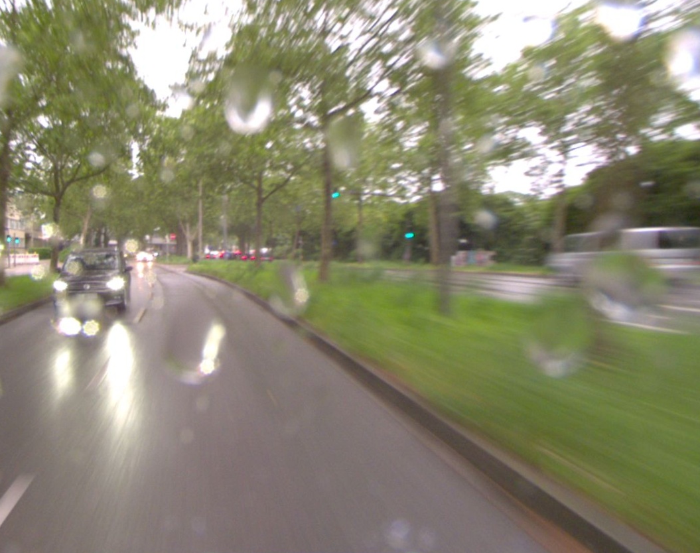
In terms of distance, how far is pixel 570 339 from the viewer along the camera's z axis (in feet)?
26.6

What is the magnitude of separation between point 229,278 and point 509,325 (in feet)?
52.4

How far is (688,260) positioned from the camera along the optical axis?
18.9m

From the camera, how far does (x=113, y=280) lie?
45.0 feet

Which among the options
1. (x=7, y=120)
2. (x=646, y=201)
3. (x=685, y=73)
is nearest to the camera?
(x=7, y=120)

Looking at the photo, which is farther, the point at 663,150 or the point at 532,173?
the point at 532,173

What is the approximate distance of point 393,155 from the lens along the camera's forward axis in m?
43.0

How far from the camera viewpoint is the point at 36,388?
22.2 feet

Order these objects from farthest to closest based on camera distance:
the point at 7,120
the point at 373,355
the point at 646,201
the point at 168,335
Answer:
the point at 646,201, the point at 7,120, the point at 168,335, the point at 373,355

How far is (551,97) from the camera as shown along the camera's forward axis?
2946 cm

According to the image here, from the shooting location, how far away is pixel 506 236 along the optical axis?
49.3 metres

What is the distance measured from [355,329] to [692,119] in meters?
21.1

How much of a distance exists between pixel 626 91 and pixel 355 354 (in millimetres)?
4004

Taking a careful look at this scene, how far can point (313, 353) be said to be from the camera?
884 centimetres

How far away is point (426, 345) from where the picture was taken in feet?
26.5

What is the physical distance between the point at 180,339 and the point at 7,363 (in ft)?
9.97

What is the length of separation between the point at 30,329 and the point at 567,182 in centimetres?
2838

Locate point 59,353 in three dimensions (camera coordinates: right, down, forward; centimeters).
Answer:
(-479, 128, 914)

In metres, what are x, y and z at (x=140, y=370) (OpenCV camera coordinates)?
(-2.92, 1.30, 7.88)

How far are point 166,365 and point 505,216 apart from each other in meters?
43.8

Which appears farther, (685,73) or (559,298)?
(685,73)

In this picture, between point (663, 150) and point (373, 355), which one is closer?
point (373, 355)

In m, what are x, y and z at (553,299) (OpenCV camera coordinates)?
(3.47, 0.40, 12.24)
